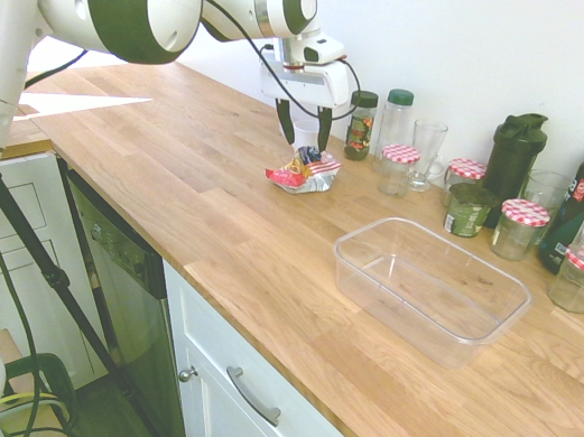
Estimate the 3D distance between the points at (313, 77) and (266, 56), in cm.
11.8
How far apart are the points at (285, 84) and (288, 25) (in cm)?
18.2
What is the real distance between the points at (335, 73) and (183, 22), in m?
0.47
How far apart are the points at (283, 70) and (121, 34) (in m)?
0.55
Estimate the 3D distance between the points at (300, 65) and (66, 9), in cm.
52.8
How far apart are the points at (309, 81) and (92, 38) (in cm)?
51.8
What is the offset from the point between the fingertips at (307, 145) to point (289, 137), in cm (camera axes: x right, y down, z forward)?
-3.8, -1.9, 0.9
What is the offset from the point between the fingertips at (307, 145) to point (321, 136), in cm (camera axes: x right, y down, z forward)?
2.7, -0.3, -5.3
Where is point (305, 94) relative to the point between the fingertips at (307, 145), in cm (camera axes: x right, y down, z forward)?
-0.4, -7.0, -9.2
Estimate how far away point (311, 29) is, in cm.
75.0
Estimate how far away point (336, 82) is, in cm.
76.7
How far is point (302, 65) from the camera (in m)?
0.79
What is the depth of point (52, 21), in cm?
33.8
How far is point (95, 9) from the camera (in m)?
0.31
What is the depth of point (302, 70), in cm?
79.9
